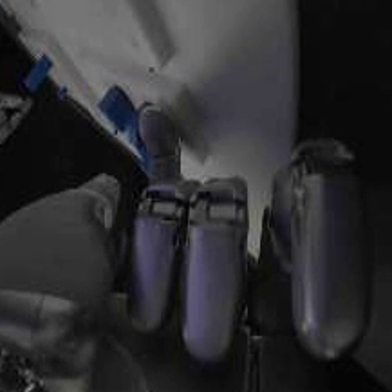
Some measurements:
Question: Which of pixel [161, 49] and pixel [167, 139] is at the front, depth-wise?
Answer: pixel [161, 49]

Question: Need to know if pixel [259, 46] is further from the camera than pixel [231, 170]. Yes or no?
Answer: no

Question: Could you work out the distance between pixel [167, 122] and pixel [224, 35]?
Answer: 6.3 centimetres

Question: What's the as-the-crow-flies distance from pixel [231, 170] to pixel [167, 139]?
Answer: 4.5 centimetres

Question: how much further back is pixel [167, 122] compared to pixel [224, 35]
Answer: 5.7 centimetres

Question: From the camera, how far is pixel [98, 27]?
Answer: 10.1 centimetres

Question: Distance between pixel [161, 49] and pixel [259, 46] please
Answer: 4.1 centimetres

